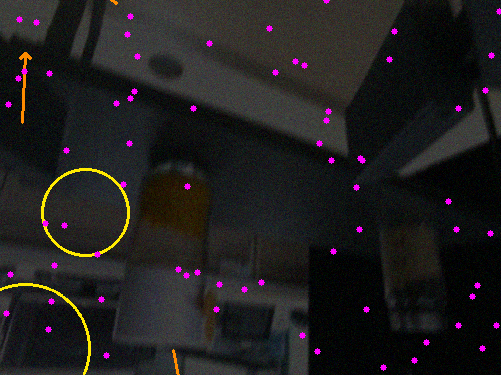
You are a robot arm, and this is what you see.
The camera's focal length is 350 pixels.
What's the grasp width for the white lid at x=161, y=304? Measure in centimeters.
6.4 cm, roughly.
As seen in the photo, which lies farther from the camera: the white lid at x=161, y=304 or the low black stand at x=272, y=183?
The low black stand is the more distant one.
